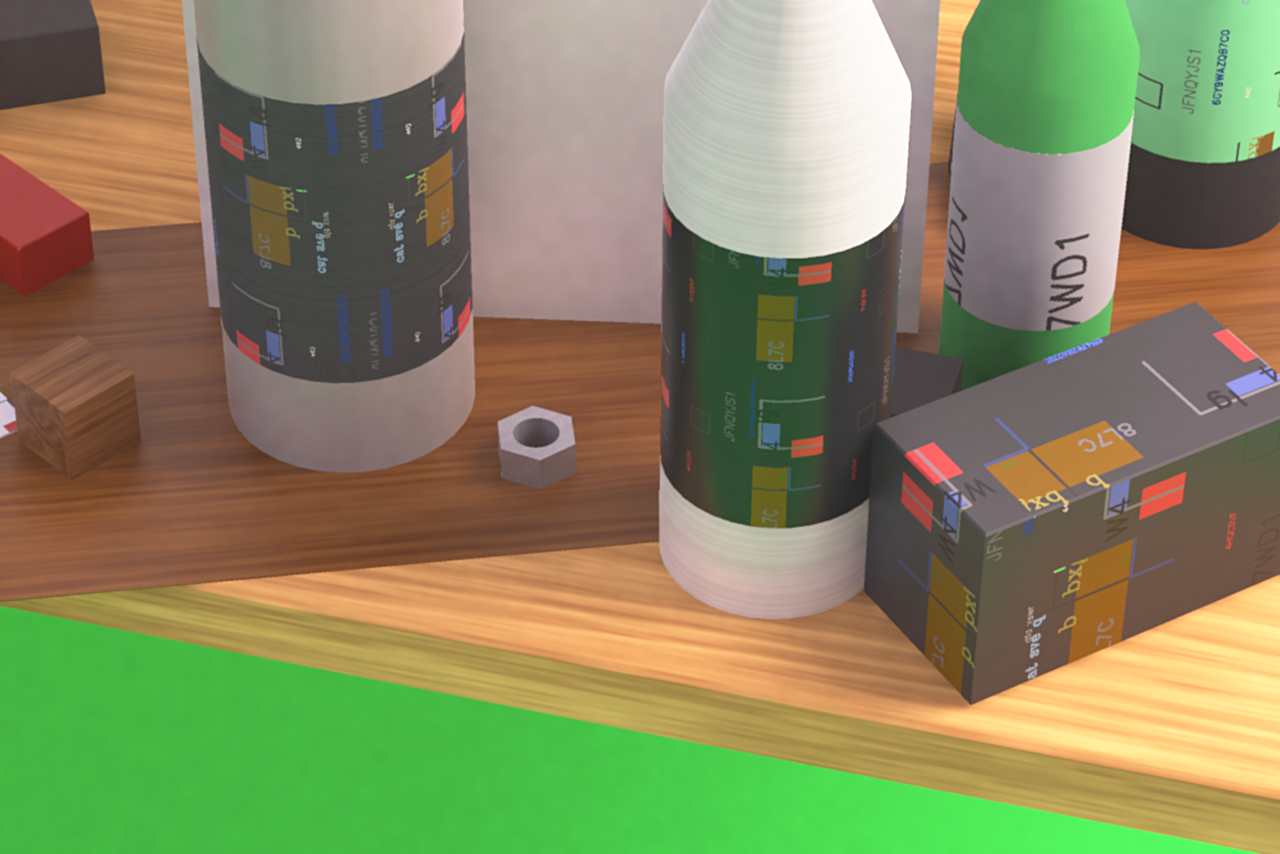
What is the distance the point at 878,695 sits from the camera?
1.186 meters

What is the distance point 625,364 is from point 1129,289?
19.2cm

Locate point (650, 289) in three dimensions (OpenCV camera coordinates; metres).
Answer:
(0.004, -0.050, 1.325)

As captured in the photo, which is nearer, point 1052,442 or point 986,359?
point 1052,442

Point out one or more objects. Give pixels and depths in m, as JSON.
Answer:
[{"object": "block", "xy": [75, 407], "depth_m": 1.249}]

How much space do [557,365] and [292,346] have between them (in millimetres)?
118

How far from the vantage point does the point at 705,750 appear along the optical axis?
6.685 ft

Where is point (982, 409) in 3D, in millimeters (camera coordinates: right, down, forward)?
(111, -6, 1181)

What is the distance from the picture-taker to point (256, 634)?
123.2 centimetres

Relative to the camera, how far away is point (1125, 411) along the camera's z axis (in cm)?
118.1

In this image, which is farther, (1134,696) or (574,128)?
(574,128)

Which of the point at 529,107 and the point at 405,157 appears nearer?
the point at 405,157

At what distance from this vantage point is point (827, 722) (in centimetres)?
118.6

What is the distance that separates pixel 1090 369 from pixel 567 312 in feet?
0.731

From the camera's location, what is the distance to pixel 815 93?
3.573 ft

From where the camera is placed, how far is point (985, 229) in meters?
1.249

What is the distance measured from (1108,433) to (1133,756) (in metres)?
0.104

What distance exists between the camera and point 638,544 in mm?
1242
